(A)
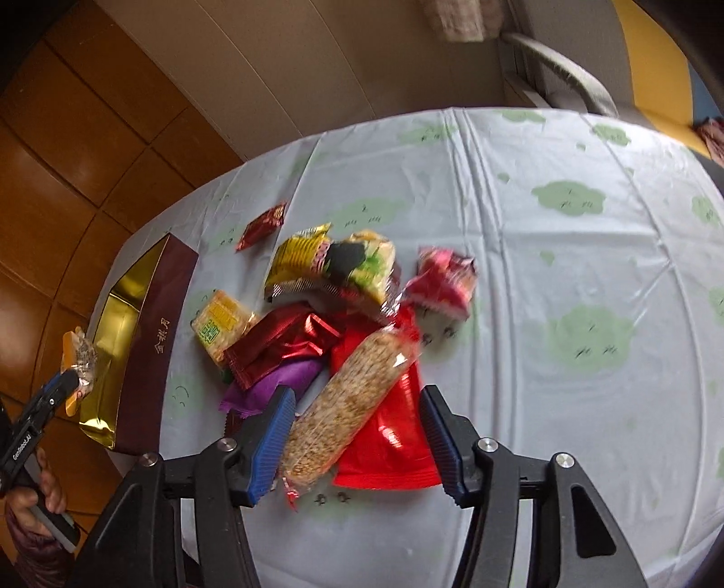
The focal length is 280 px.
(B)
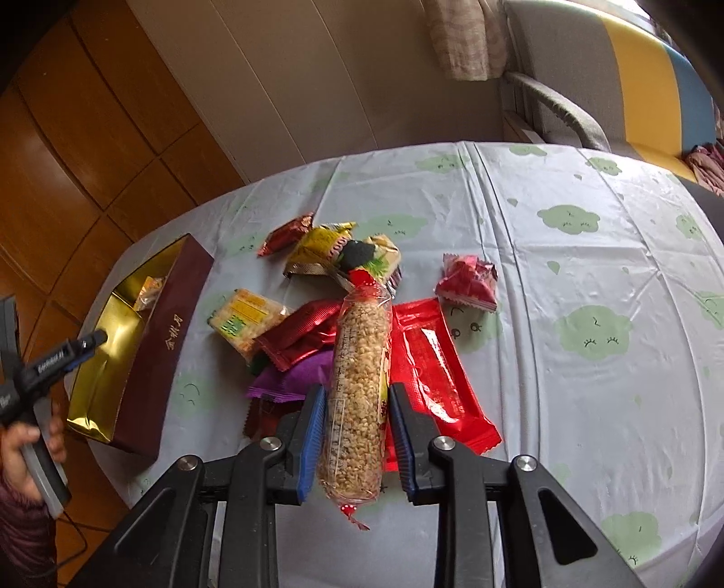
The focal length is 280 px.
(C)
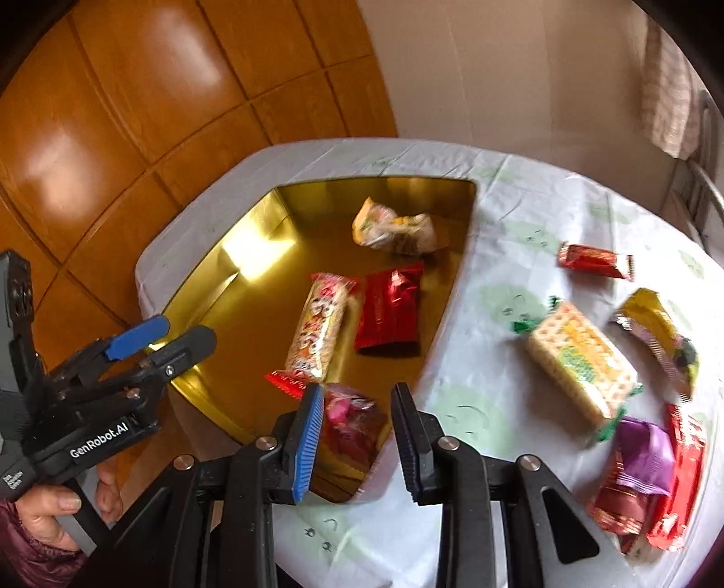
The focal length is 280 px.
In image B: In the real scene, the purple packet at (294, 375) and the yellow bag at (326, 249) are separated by 10.6 cm, point to point.
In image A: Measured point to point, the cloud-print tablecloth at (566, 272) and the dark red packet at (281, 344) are 19.3 cm apart.
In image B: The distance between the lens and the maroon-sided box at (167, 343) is 24.3 cm.
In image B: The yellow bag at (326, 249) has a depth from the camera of 21.3 cm.
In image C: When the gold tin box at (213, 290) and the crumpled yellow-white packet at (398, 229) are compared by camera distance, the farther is the gold tin box.
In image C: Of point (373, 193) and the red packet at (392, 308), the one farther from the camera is point (373, 193).
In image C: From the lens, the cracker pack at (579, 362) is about 13.7 cm away.
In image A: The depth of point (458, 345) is 15.7 cm.
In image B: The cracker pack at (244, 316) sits 22.1 cm from the camera.
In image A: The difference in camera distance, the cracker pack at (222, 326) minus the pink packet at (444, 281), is 5.9 cm.
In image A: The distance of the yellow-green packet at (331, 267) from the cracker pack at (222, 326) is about 10.6 cm.
